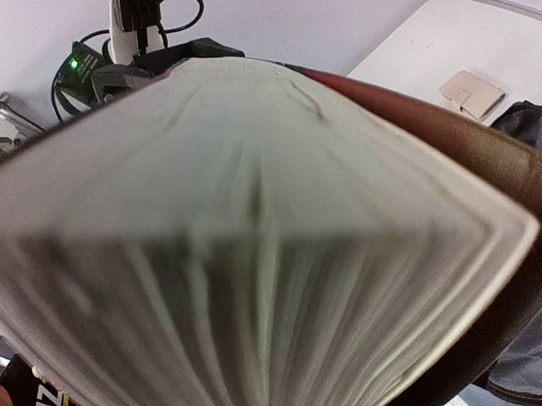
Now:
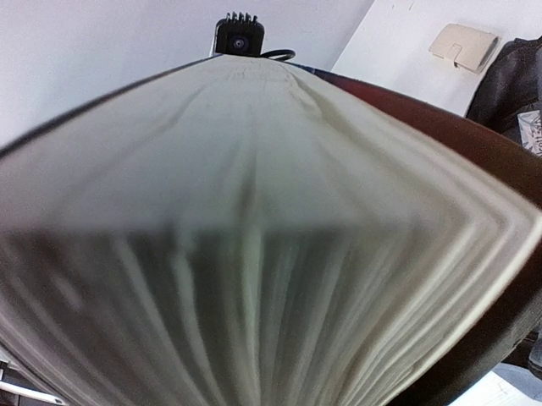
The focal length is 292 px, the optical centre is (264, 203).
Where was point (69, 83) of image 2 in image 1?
[81, 33]
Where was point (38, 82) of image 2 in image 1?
[50, 24]
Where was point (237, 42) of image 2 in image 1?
moved
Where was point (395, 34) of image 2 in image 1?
[409, 66]
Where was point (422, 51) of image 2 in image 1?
[431, 88]
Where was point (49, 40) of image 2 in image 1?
out of view
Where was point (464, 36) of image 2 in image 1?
[475, 85]
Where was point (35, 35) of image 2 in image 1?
out of view
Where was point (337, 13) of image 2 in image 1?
[358, 32]
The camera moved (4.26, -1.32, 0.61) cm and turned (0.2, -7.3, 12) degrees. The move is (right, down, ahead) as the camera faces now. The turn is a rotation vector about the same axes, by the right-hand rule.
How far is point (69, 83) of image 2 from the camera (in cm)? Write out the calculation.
Match in image 1: (81, 33)
Lens distortion: too large to triangulate
Depth by eye ≈ 56.2 cm
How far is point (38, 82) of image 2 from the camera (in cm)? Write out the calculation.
Match in image 1: (50, 24)
Lens distortion: too large to triangulate
Depth by eye ≈ 53.0 cm
